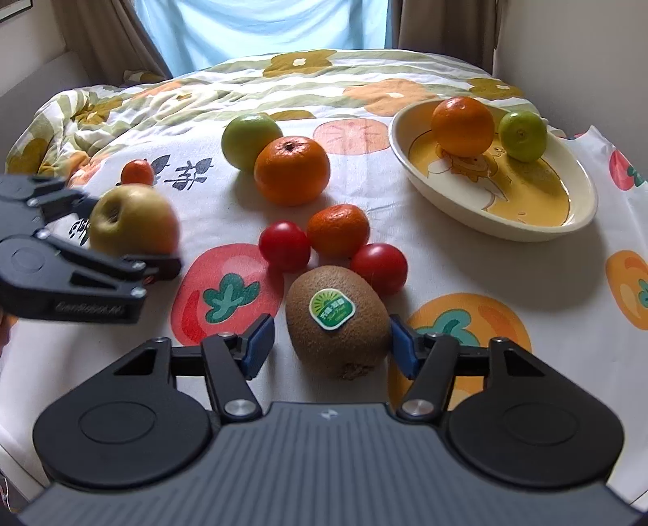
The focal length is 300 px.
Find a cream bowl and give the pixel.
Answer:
(405, 153)

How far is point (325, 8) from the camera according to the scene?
115.1cm

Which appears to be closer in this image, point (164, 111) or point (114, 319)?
point (114, 319)

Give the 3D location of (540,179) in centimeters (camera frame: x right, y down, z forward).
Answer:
(20.6, -6.7, 23.5)

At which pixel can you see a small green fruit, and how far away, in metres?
(523, 135), 0.229 metres

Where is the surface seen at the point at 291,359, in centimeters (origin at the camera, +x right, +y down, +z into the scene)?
(-2.0, 6.1, 15.9)

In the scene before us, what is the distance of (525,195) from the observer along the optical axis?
0.222 meters

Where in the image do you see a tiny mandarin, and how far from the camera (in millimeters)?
[138, 172], 251 millimeters

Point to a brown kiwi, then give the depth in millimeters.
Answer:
[338, 320], 118 millimeters

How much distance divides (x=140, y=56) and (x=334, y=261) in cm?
176.6

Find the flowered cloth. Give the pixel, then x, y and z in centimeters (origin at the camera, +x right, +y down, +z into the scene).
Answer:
(466, 263), at (9.4, 1.0, 19.1)

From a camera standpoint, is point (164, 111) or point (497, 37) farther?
point (497, 37)

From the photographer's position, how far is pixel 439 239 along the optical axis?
0.673ft

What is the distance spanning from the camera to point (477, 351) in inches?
3.30

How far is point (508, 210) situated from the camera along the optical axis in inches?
8.30

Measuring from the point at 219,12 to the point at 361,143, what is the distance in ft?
4.881

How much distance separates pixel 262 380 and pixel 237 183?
0.580ft

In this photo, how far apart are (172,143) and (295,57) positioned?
93.6cm

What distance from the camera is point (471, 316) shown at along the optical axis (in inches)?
6.54

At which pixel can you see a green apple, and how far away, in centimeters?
(251,139), 23.7 centimeters

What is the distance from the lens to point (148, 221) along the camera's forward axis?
17.2cm

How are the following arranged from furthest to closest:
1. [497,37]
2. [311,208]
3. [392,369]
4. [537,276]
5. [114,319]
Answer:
[497,37] → [311,208] → [537,276] → [392,369] → [114,319]

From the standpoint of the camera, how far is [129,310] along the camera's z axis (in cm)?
12.8
